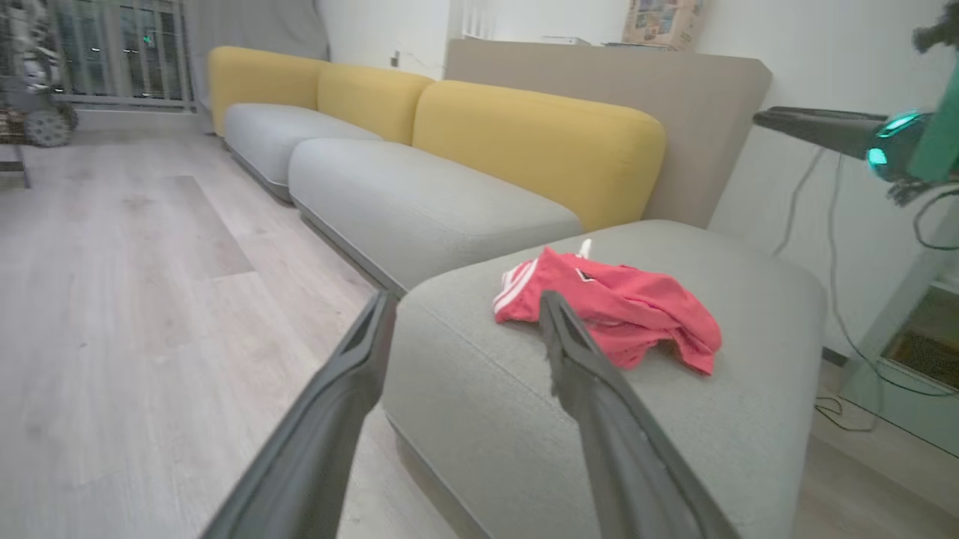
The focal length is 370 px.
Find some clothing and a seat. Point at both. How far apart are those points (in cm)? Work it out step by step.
Clothing: pixel (621, 307), depth ~ 41.7 cm
Seat: pixel (520, 424), depth ~ 42.0 cm
Gap across the image ~ 17.8 cm
Depth gap = 42.0 - 41.7 = 0.3 cm
Total distance = sqrt(gap across the image**2 + depth gap**2) = sqrt(17.8**2 + 0.3**2) = 17.8 cm
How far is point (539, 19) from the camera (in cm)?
195.7
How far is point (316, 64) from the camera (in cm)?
261.2
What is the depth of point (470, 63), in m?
2.01
